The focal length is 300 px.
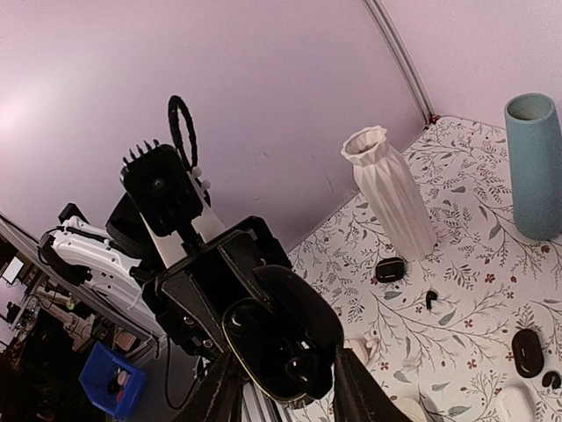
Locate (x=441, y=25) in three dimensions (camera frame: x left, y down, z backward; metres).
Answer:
(-0.338, -0.389, -0.492)

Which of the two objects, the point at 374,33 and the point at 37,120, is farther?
the point at 374,33

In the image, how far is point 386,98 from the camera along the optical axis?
72.0cm

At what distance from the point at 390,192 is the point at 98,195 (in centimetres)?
59.1

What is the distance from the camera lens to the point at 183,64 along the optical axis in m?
0.547

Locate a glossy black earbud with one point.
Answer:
[305, 365]

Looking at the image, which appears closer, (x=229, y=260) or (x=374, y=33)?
(x=229, y=260)

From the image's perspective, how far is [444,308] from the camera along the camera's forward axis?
0.395 m

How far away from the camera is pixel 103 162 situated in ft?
1.848

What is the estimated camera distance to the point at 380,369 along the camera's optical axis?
390mm

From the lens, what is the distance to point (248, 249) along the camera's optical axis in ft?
0.574

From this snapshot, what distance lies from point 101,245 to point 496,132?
0.788m

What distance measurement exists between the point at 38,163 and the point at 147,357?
604mm

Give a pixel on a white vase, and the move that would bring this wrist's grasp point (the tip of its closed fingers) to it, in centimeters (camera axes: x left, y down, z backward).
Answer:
[392,190], offset (-15.0, -7.8, -30.0)

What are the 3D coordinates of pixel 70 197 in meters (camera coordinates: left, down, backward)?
(0.480, -0.027, -0.562)

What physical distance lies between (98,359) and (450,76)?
1.258 meters

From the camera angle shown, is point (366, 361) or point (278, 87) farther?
point (278, 87)

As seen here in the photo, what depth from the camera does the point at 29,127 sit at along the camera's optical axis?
1.550ft

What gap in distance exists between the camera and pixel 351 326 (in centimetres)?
47.8
